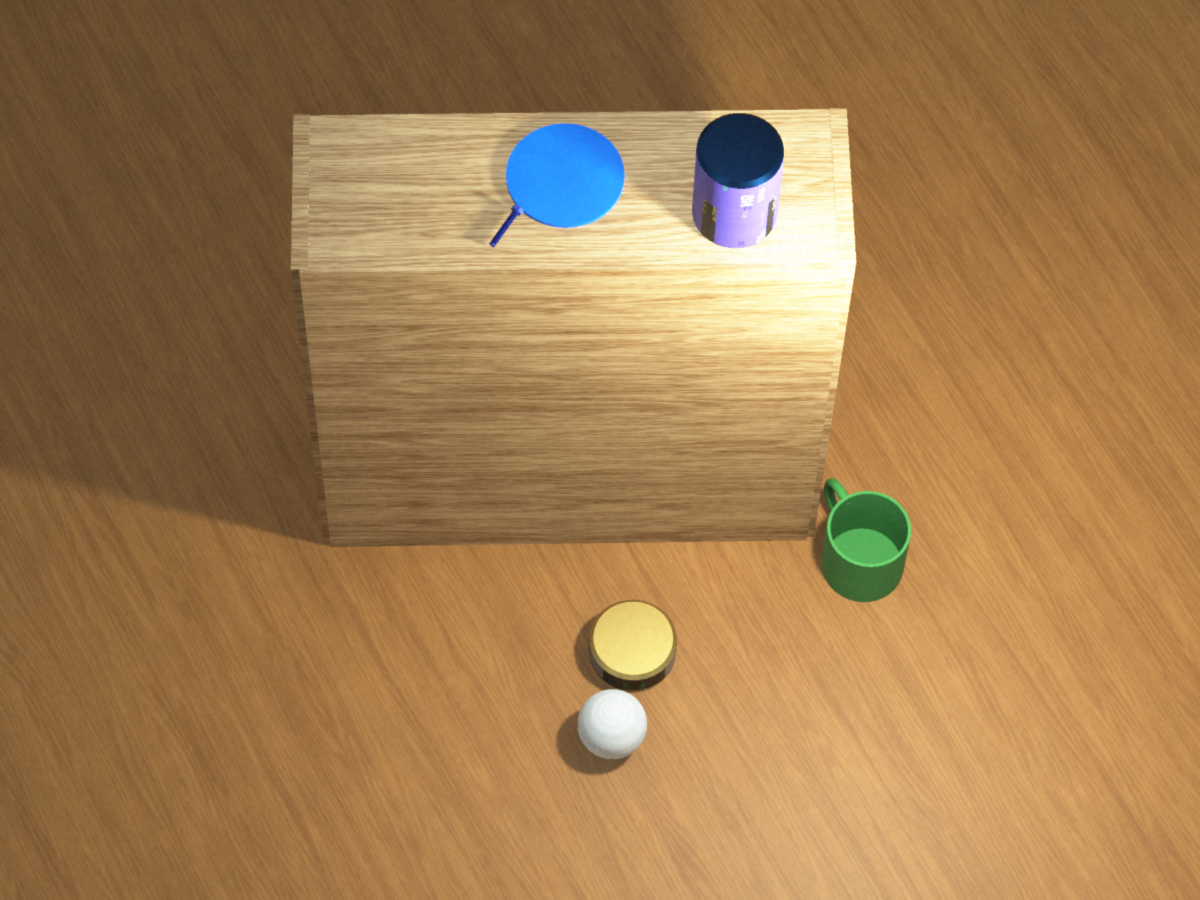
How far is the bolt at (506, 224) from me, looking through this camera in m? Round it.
Approx. 3.3 m.
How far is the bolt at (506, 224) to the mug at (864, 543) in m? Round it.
Approx. 0.7 m.
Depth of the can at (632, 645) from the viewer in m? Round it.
Approx. 3.7 m.
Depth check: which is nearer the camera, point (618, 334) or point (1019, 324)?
Point (618, 334).
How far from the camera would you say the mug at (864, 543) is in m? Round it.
Approx. 3.8 m.
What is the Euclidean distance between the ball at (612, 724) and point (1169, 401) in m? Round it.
Approx. 0.7 m.
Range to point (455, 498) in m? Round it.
Approx. 3.7 m.
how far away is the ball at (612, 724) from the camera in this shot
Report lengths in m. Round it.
Approx. 3.6 m.
